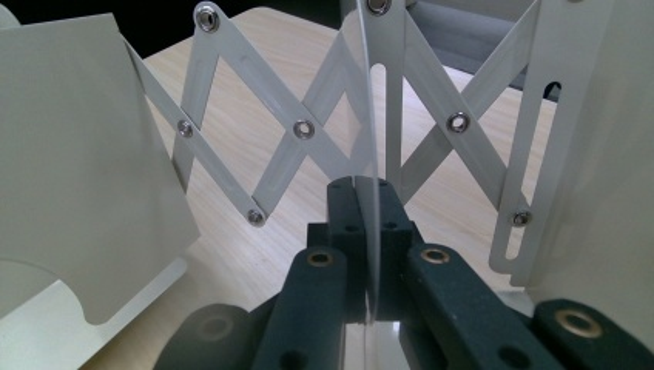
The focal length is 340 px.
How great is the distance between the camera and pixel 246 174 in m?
0.31

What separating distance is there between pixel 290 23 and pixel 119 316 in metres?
0.45

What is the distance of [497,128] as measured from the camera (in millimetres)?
321

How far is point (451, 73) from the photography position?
0.39 m

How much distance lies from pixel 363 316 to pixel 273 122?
298 mm

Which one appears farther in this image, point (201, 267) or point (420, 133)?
point (420, 133)

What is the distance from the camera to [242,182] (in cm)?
30.3

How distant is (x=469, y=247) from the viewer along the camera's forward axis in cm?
24.2

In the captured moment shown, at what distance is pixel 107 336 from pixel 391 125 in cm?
23.5

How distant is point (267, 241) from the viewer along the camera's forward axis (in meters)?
0.26

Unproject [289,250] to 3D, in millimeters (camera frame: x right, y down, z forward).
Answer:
(-28, 50, 253)

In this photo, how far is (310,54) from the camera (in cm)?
44.3

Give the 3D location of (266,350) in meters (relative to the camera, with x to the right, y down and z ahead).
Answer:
(-0.009, 0.024, 0.049)

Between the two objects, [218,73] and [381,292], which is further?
[218,73]

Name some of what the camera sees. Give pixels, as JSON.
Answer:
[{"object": "riveted scissor links", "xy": [301, 127]}]

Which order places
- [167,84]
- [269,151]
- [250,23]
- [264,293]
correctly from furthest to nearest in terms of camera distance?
[250,23]
[167,84]
[269,151]
[264,293]

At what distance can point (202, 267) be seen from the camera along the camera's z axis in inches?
9.84

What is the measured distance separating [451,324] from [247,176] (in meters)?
0.27
